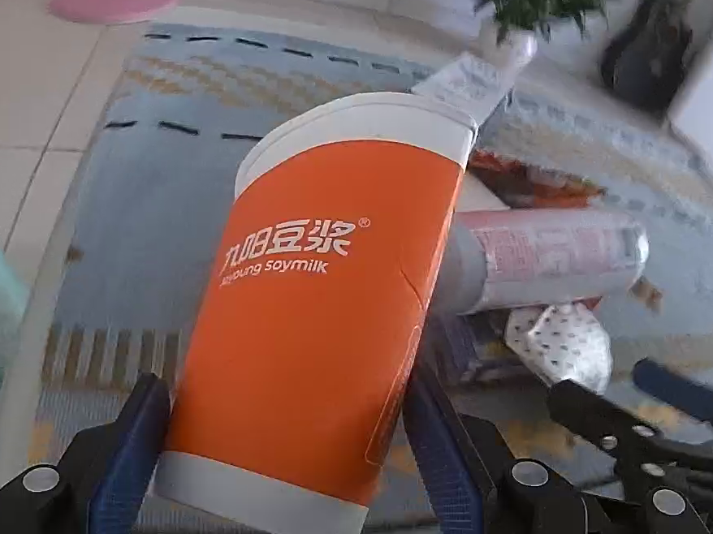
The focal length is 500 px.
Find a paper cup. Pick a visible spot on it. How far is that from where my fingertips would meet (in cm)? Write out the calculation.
Where the fingertips would meet: at (286, 385), depth ≈ 13.1 cm
Paper cup: at (312, 313), depth ≈ 10.6 cm
Forward = object depth - fingertip depth = 10.6 - 13.1 = -2.5 cm
Right of the fingertips ≈ 0.6 cm
Down from the fingertips ≈ -2.2 cm
Straight-line distance = √(forward² + right² + down²) = √((-2.5)² + 0.6² + (-2.2)²) = 3.4 cm
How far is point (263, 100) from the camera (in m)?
0.341
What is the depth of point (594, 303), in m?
0.282
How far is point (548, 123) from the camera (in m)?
0.436
